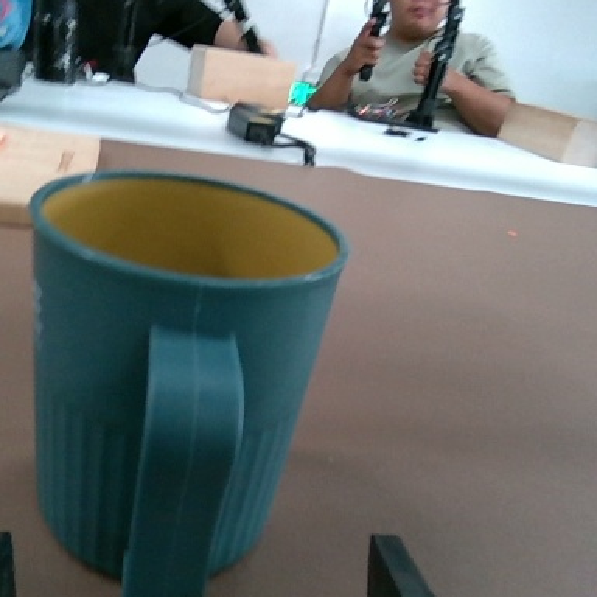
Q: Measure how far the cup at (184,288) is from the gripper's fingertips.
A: 3.4 in
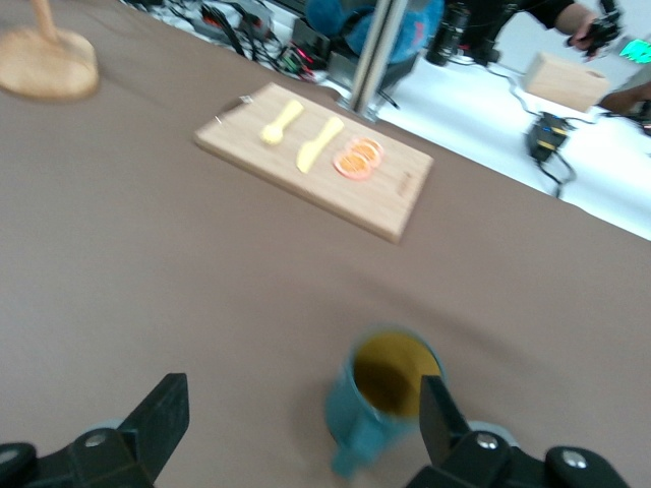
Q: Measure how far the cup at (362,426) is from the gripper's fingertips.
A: 5.7 in
